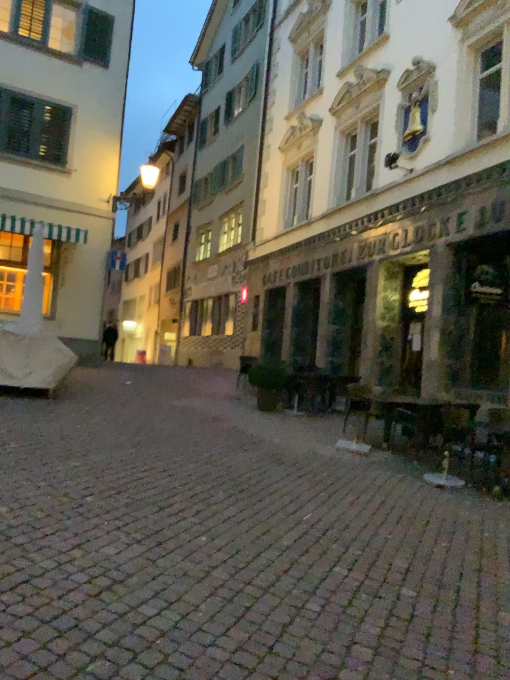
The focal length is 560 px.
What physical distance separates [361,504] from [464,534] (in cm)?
83

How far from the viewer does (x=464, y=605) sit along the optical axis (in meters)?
3.27

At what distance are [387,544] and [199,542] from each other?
137cm

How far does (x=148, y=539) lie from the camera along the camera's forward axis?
11.5ft

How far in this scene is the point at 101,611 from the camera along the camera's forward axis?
259cm

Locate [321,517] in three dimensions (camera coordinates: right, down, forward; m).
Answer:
(0.52, 1.43, 4.36)

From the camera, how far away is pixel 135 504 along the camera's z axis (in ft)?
13.4

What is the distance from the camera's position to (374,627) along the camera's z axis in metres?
2.83

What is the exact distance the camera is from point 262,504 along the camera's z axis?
4539mm

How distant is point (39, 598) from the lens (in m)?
2.61

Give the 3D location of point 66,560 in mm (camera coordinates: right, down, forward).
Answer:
(-1008, 1225, 3037)

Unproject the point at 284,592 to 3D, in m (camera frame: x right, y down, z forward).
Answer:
(0.16, 1.41, 3.07)

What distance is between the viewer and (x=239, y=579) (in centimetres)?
315

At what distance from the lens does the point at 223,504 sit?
4414 mm
